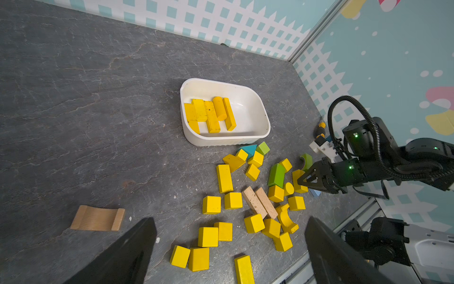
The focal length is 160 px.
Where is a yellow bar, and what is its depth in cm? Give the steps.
Location: (230, 123)
Endpoints: (223, 98), (232, 130)
Span in pixels = sqrt((232 - 223)^2 + (130 - 98)^2) = 33 px
Real span: about 9.3 cm
Depth = focal length * real span / span in pixels = 160 * 9.3 / 33 = 45.1 cm
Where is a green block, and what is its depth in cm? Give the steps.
Location: (278, 170)
Endpoints: (275, 185), (278, 163)
Span in pixels = sqrt((278 - 275)^2 + (185 - 163)^2) = 22 px
Real span: about 5.8 cm
Depth = focal length * real span / span in pixels = 160 * 5.8 / 22 = 42.2 cm
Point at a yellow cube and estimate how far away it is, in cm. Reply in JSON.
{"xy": [226, 227], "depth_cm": 31.3}
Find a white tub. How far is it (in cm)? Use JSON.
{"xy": [253, 127], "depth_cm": 50.1}
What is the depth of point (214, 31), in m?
0.627
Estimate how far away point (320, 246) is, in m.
0.080
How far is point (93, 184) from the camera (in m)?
0.273
